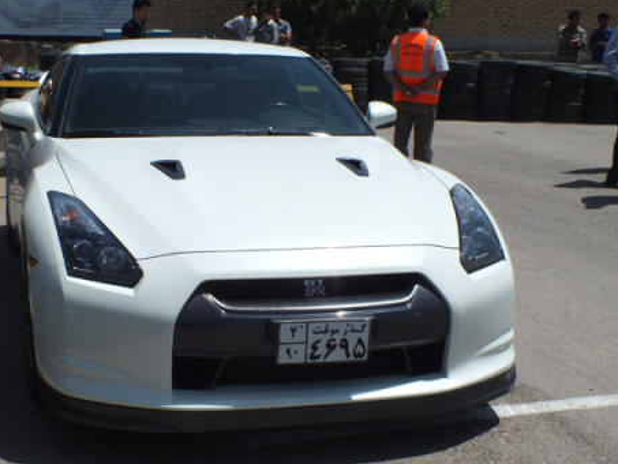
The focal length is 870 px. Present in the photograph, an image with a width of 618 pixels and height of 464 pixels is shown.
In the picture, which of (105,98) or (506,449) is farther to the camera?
(105,98)

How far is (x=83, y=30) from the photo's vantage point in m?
24.9

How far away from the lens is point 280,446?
3.24 m

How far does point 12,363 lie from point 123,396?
4.22ft

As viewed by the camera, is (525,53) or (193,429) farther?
(525,53)

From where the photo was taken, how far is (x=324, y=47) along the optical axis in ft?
89.8

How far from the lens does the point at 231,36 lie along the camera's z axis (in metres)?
16.4

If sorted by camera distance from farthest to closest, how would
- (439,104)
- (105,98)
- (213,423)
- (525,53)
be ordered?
(525,53)
(439,104)
(105,98)
(213,423)

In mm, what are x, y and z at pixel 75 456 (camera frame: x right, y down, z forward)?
(-855, 823, 3105)

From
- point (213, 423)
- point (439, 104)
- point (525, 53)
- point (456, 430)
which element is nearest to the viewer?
point (213, 423)

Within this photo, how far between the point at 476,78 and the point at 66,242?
13.8 metres

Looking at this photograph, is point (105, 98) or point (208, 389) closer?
point (208, 389)

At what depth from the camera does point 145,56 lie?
182 inches

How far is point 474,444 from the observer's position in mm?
3346

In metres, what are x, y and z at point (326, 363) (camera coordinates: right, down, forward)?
(0.06, 0.45, 2.98)

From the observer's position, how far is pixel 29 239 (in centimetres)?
324

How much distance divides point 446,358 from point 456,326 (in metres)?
0.12

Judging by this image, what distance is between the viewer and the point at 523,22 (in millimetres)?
32160

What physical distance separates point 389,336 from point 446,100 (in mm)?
13421

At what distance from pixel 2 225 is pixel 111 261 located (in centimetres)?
429

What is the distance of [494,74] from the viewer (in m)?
16.0

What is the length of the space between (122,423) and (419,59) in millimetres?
5884

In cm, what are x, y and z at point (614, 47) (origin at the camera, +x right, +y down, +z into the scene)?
(312, -189, 915)
